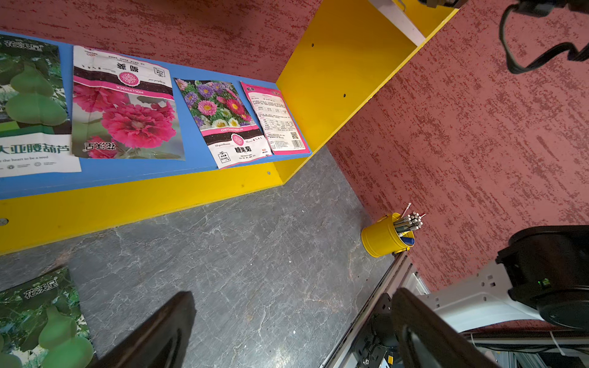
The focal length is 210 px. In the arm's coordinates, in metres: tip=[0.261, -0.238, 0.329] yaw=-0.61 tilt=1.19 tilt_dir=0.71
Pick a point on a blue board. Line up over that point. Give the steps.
Blue board: pixel (101, 171)
Spot straight below the gripper: (177, 334)
Gap right in the picture ≈ -0.141 m
Gap up in the picture ≈ 0.131 m
Picture right, in the arm's axes = (cos(yaw), sin(yaw)) = (cos(-0.61), sin(-0.61)) = (0.820, -0.573)
Picture up, in the arm's axes = (-sin(yaw), cos(yaw)) = (0.573, 0.820)
Move = gap right * picture right + gap up * picture up = -0.141 * (0.820, -0.573) + 0.131 * (0.573, 0.820) = (-0.041, 0.188) m
Target = tip + move = (0.261, -0.238) + (-0.041, 0.188) = (0.220, -0.050) m
Distance to move = sqrt((-0.041)^2 + 0.188^2) = 0.192 m
Already lined up (within 0.02 m)? 0.192 >= 0.02, so no
